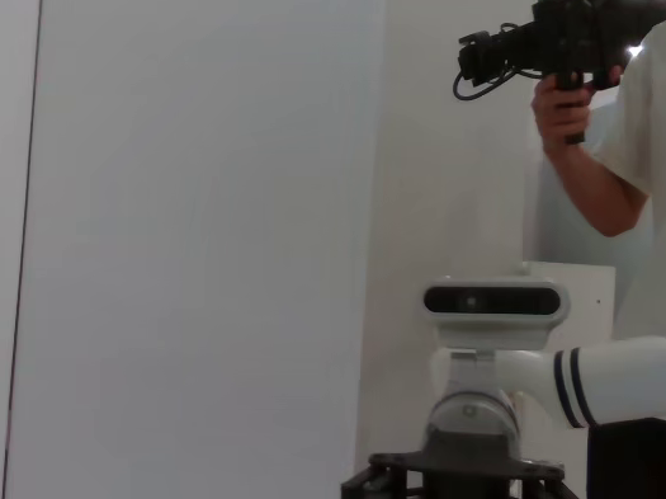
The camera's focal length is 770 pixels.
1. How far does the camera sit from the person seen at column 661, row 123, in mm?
about 1126 mm
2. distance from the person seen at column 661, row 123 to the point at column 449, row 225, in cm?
about 63.6 cm
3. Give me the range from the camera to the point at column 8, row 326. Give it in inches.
about 33.9 in
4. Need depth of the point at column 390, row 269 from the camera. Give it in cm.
about 169.2 cm
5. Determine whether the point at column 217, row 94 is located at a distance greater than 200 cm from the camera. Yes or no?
no
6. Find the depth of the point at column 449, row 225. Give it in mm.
about 1713 mm
